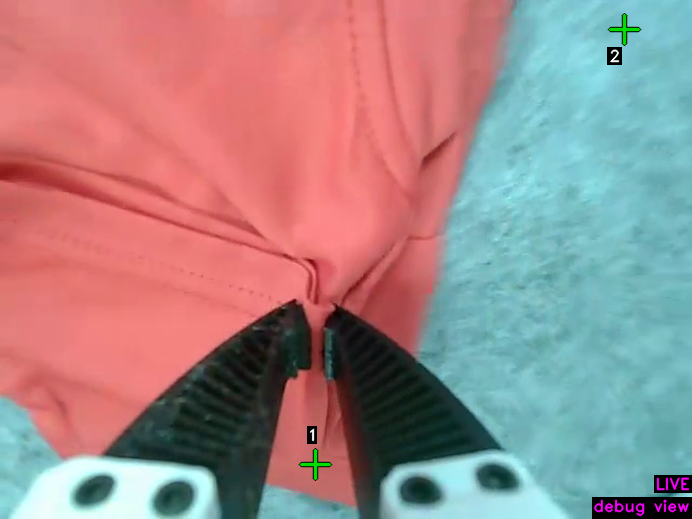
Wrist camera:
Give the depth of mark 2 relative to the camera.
Approximately 122 mm.
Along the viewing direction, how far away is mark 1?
Somewhere near 151 mm.
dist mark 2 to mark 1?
It comes to 147 mm.
